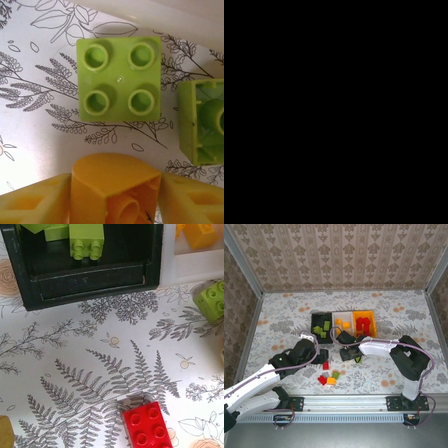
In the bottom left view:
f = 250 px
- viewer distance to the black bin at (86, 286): 8.5 in
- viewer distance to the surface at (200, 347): 10.0 in
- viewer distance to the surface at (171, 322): 10.1 in
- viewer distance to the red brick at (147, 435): 8.0 in
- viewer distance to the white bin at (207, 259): 9.2 in
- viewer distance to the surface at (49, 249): 10.1 in
